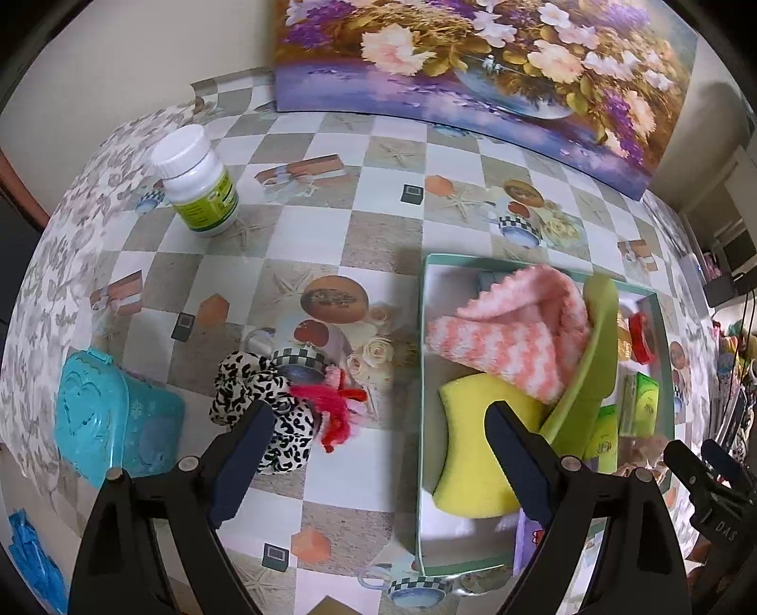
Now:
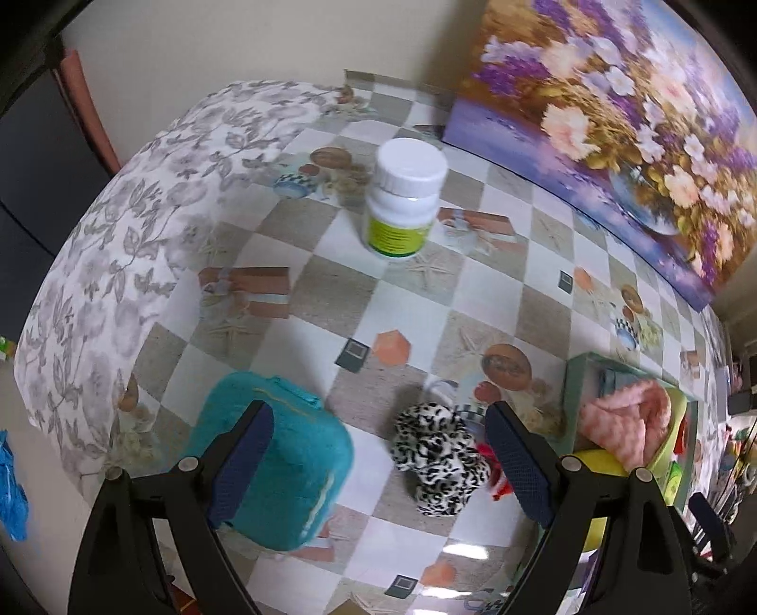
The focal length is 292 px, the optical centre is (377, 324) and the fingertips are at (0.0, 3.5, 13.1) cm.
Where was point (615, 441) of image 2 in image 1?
[491, 357]
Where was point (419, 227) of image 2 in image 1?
[203, 195]
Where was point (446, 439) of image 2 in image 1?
[237, 383]
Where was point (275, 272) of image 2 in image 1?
[133, 277]
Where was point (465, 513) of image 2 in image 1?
[312, 471]
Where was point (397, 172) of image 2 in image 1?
[160, 160]
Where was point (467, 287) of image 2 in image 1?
[284, 233]
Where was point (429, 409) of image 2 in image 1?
[231, 358]
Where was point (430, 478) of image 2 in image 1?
[232, 426]
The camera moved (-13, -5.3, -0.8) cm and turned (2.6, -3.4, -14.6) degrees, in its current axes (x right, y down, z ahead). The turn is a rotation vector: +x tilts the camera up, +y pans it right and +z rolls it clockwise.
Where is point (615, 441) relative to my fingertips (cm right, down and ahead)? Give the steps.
In image 1: (491, 357)
Lens distortion: too large to triangulate
Depth by eye ≈ 16.9 cm
Right of the camera ≈ 20.1 cm
Down from the camera ≈ 9.8 cm
From the fingertips = (right, down, depth) - fingertips = (20.1, 9.8, 16.9) - (0.0, 3.5, 13.1) = (20.1, 6.3, 3.8) cm
Would closing now pinch that exact spot? no
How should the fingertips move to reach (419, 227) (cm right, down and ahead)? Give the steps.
In image 1: (203, 195)
Lens distortion: too large to triangulate
Depth by eye ≈ 20.8 cm
Right of the camera ≈ 3.1 cm
Down from the camera ≈ -7.3 cm
From the fingertips = (right, down, depth) - fingertips = (3.1, -7.3, 20.8) - (0.0, 3.5, 13.1) = (3.1, -10.8, 7.7) cm
Would closing now pinch that exact spot? no
